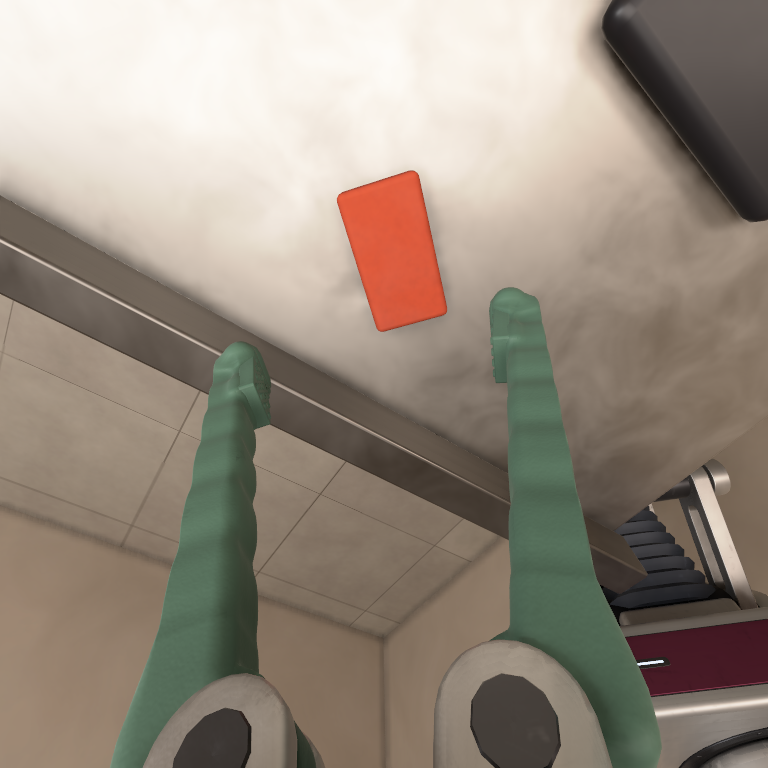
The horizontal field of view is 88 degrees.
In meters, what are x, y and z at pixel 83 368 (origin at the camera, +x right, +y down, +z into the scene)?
(-0.937, -0.048, 1.239)

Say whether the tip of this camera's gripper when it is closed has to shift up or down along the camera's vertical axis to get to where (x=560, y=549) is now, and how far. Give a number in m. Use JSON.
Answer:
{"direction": "down", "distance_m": 0.045}

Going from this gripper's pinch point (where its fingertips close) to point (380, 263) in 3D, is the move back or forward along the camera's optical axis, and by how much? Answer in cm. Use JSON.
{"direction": "forward", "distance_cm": 7.6}

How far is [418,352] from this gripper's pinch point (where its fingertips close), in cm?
13.0

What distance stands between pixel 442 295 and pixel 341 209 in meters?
0.082

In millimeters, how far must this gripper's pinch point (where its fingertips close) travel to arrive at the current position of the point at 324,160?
134

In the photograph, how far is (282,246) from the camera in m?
0.260

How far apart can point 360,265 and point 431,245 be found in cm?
4.6

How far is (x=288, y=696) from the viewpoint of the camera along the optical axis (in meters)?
1.580

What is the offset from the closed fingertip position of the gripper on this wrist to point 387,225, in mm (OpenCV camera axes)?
(6, -76, 65)

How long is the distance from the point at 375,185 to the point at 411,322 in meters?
0.086

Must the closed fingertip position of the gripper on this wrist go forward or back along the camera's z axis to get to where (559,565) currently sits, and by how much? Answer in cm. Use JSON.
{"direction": "back", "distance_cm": 11.2}

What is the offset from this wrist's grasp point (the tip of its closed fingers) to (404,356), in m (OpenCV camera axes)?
(0.019, -0.002, 0.128)

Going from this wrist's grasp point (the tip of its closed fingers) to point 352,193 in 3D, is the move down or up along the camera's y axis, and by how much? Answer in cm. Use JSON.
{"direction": "up", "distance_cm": 9.1}

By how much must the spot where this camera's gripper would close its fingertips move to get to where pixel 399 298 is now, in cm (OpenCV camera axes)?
(1.4, -3.7, 8.7)

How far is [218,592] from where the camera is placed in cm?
6.9

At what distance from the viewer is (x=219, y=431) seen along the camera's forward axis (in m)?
0.117

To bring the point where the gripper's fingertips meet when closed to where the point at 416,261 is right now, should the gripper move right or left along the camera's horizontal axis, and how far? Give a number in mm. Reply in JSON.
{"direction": "right", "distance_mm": 24}

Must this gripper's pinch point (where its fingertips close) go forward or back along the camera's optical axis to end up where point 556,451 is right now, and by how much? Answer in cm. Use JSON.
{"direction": "back", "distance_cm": 9.1}

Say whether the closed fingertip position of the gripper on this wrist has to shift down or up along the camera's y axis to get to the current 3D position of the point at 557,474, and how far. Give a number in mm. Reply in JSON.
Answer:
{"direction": "down", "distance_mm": 36}
